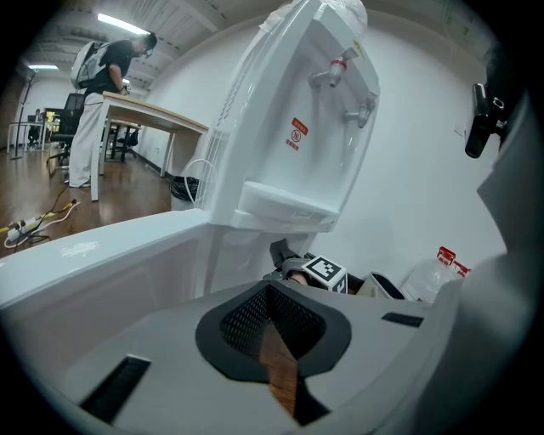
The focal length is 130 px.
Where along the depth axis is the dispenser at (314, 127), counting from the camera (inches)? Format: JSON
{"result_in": 7.1}
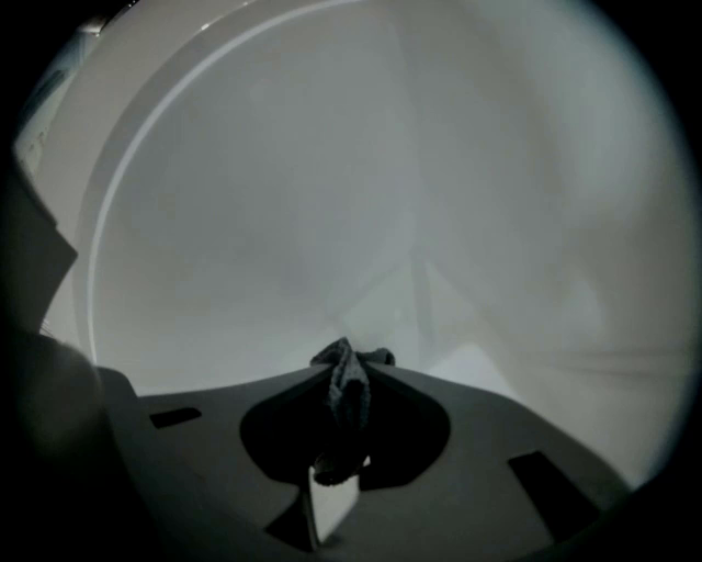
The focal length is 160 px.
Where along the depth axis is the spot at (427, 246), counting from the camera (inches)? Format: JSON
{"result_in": 5.5}
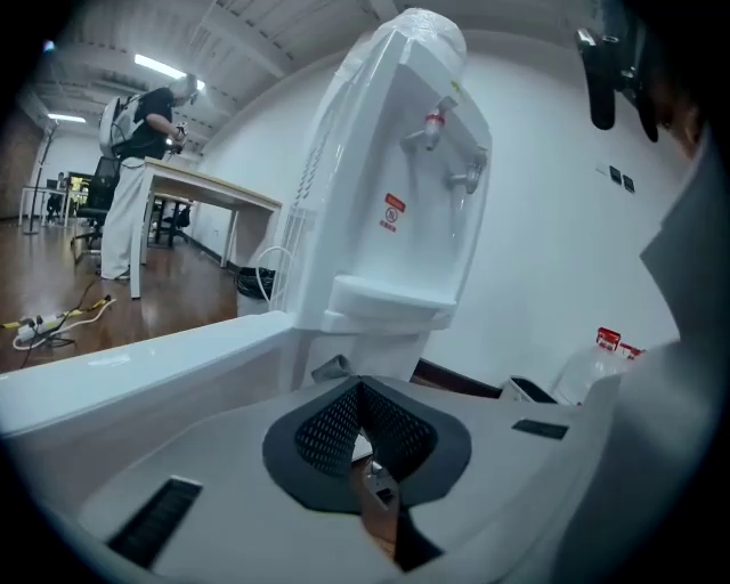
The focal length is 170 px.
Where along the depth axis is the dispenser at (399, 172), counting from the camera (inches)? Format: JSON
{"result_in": 7.5}
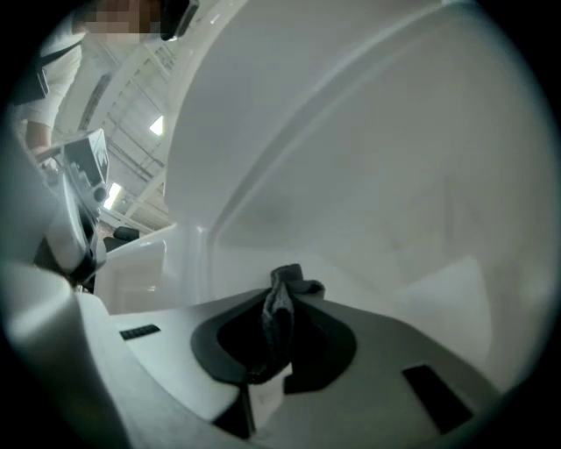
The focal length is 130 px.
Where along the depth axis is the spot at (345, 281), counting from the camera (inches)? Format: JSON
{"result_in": 6.2}
